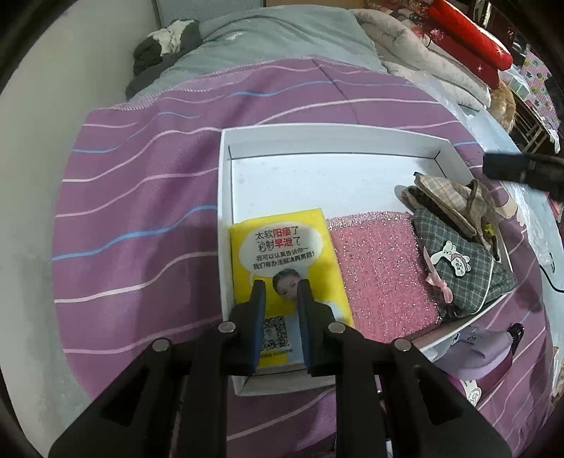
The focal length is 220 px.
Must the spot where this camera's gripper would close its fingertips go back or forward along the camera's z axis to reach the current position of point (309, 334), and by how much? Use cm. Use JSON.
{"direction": "back", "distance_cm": 5.6}

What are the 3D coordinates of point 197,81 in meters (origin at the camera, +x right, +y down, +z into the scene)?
(-0.114, -0.208, 0.231)

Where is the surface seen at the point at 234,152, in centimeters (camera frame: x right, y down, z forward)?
(-4.2, -7.5, 18.9)

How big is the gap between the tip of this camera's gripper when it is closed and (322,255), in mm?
35

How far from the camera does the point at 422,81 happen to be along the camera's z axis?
0.325m

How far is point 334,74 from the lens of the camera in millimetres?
231

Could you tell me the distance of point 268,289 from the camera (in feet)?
0.426

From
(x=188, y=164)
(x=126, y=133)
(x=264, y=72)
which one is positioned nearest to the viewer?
(x=188, y=164)

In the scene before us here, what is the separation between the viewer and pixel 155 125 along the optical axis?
0.566 feet

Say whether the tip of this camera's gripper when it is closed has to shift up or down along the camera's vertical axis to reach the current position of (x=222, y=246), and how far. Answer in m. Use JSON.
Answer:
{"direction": "up", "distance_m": 0.027}

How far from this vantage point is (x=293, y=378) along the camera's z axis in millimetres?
102

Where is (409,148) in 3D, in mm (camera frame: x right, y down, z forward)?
(151, -99, 207)

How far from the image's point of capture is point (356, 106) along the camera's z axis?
209 millimetres

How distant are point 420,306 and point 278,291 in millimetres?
103

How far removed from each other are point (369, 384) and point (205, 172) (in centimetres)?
18.1

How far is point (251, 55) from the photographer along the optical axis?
0.319 meters

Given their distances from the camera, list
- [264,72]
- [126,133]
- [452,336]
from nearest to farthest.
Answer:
[452,336], [126,133], [264,72]

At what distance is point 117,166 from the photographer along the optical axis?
0.541 ft

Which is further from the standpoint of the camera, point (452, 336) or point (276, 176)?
point (276, 176)

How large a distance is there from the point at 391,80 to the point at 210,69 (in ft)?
0.999

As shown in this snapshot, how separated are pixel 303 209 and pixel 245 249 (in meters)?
0.065

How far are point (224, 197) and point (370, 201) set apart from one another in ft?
0.420

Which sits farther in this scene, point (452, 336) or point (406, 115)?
point (406, 115)

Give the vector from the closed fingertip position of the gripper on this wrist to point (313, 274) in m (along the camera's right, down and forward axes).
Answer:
(0.021, -0.008, 0.002)

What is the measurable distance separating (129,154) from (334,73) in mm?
273

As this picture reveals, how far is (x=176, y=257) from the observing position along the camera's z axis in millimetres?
134

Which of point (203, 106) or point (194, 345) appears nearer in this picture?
point (194, 345)
